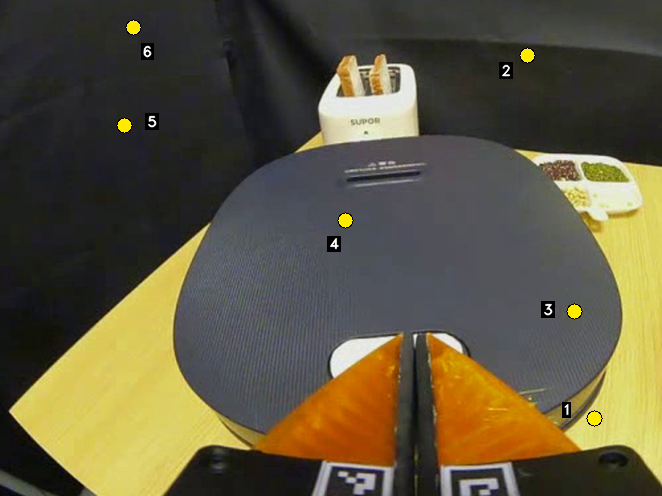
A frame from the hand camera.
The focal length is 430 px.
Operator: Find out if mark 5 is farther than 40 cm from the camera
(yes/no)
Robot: Yes
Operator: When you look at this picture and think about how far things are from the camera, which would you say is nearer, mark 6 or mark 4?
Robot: mark 4
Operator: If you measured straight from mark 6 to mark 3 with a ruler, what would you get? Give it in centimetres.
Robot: 88.2
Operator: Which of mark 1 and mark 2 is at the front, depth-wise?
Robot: mark 1
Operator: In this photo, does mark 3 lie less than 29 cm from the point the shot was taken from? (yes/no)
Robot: Yes
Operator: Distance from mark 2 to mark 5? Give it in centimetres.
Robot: 79.4
